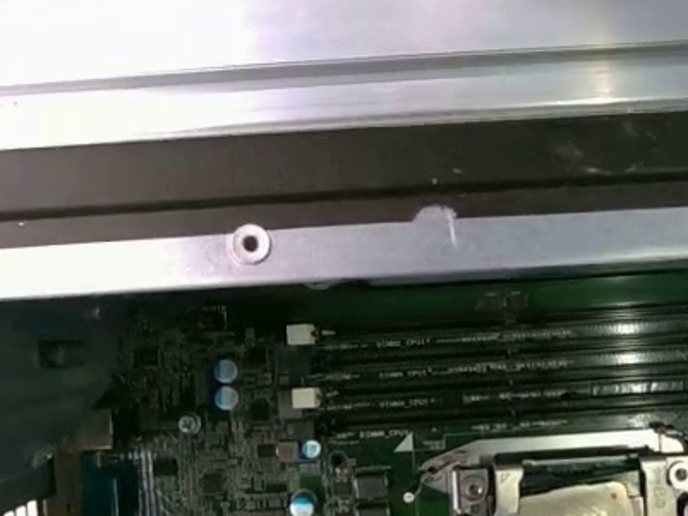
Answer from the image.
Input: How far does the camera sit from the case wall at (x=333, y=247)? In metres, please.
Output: The case wall at (x=333, y=247) sits 0.084 m from the camera.
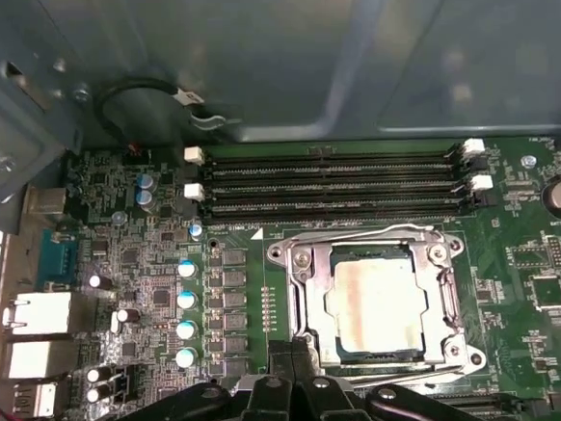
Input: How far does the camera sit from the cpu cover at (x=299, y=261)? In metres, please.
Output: The cpu cover at (x=299, y=261) sits 0.190 m from the camera.
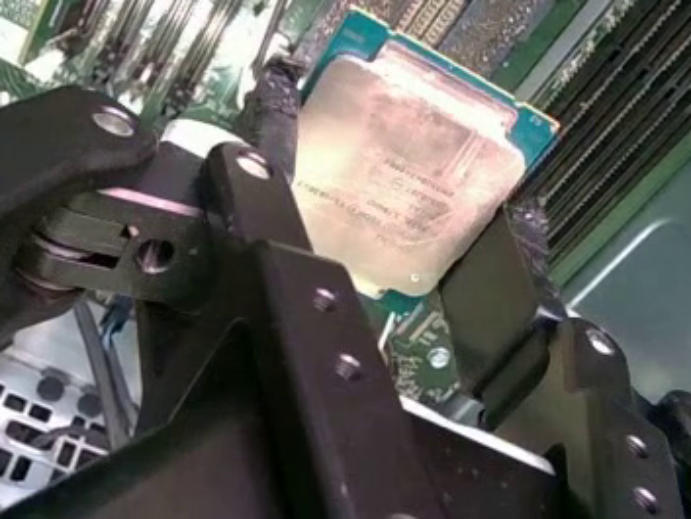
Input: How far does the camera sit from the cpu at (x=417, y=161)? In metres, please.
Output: The cpu at (x=417, y=161) sits 0.142 m from the camera.
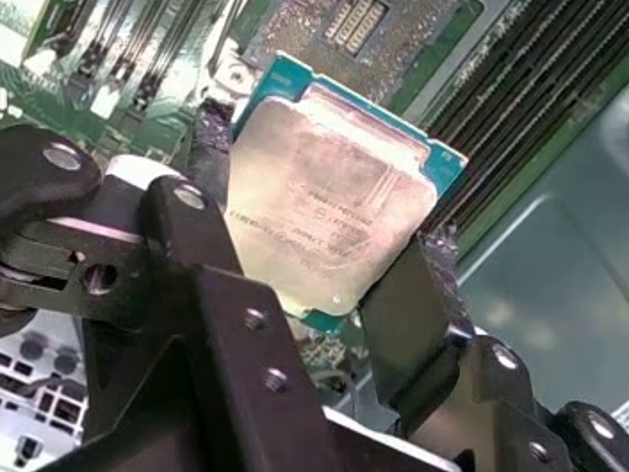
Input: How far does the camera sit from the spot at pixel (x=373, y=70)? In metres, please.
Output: The spot at pixel (x=373, y=70) sits 0.241 m from the camera.
